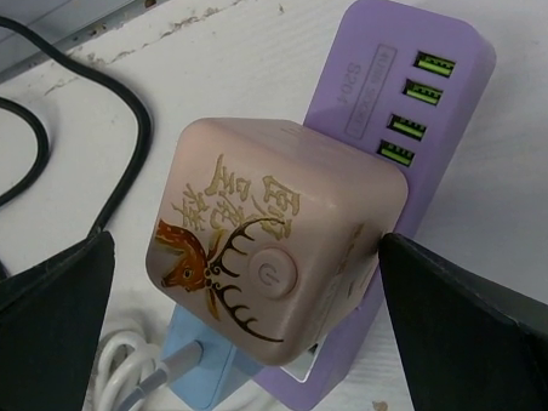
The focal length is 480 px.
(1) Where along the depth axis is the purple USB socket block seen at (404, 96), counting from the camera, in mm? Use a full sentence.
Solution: From the lens, the purple USB socket block seen at (404, 96) is about 159 mm away.
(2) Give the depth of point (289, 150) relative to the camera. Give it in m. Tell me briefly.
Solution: The depth of point (289, 150) is 0.126 m.
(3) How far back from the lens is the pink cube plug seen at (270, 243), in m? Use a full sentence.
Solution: Seen from the camera, the pink cube plug seen at (270, 243) lies at a depth of 0.122 m.
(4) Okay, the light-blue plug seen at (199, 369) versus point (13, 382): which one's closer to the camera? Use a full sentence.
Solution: Looking at the light-blue plug seen at (199, 369) and point (13, 382), the camera sits closer to point (13, 382).
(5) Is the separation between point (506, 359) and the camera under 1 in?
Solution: Nope
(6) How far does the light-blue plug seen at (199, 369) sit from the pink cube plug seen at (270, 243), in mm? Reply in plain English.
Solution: Straight-line distance, the pink cube plug seen at (270, 243) to the light-blue plug seen at (199, 369): 66 mm.
